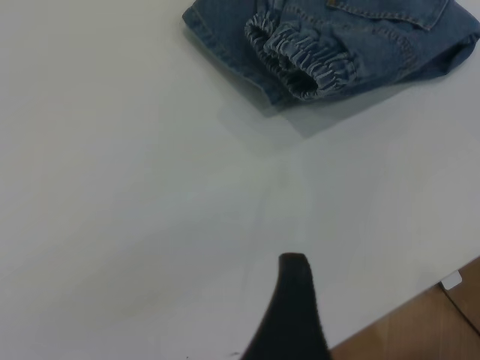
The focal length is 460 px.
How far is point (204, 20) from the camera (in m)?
0.532
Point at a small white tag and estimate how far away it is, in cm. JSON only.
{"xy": [451, 280], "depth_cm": 45.3}
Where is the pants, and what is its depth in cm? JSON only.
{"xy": [337, 37], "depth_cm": 46.1}
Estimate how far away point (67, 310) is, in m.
0.390
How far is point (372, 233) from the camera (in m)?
0.464
